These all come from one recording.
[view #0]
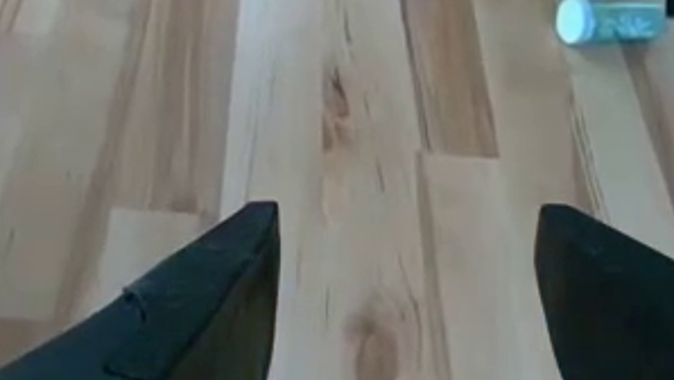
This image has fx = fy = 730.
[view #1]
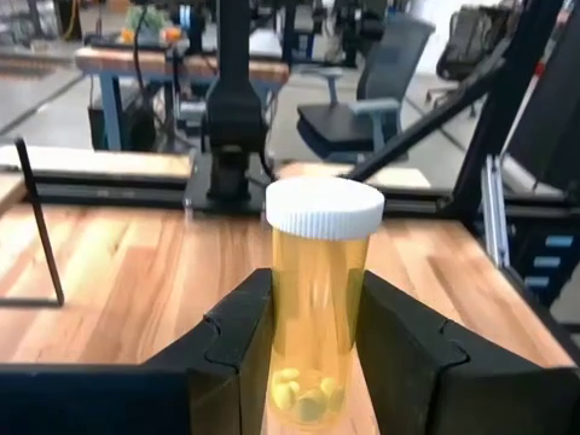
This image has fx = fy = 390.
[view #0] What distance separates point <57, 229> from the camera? Close to 29.5 cm.
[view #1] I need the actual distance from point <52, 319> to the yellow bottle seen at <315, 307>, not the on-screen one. Straight line: 37.6 cm.
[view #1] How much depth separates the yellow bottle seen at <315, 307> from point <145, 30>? Depth difference is 145.6 cm.
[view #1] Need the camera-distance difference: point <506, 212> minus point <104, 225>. I'd say 10.1 cm.
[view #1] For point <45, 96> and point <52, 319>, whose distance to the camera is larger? That's point <45, 96>.
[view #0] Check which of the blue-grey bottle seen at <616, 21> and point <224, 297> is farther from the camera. The blue-grey bottle seen at <616, 21>, it's more distant.
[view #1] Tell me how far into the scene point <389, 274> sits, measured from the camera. Estimated at 48.3 cm.
